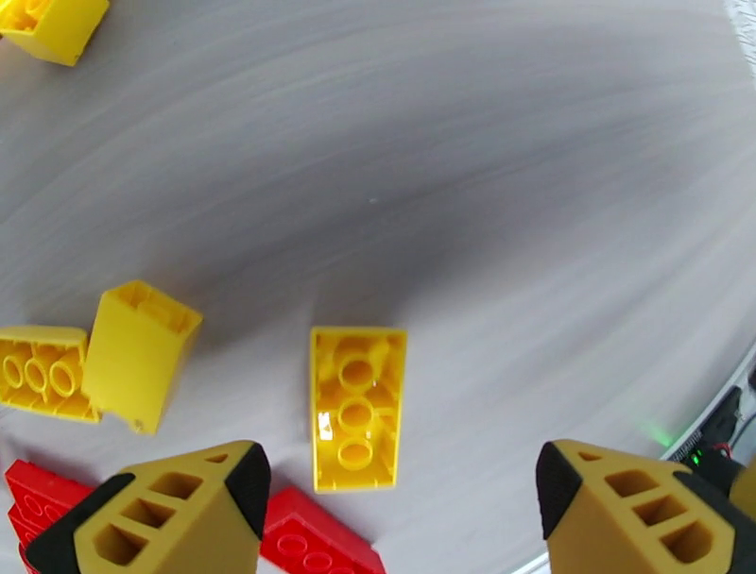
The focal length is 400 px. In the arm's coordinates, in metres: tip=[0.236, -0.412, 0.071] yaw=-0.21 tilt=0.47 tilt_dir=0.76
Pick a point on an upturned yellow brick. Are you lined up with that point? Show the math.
Upturned yellow brick: at (357, 407)
Spot straight below the gripper: (363, 414)
Error right in the picture ≈ -0.002 m
Error up in the picture ≈ 0.003 m
Picture right, in the arm's axes = (cos(yaw), sin(yaw)) = (cos(-0.21), sin(-0.21)) = (0.978, -0.208)
Picture up, in the arm's axes = (-sin(yaw), cos(yaw)) = (0.208, 0.978)
Move = error right · picture right + error up · picture up = -0.002 · (0.978, -0.208) + 0.003 · (0.208, 0.978) = (-0.001, 0.003) m
Target = tip + move = (0.236, -0.412) + (-0.001, 0.003) = (0.235, -0.409) m
Length of the move = √((-0.001)² + 0.003²) = 0.003 m
Lined up (within 0.02 m)? 0.003 < 0.02, so yes
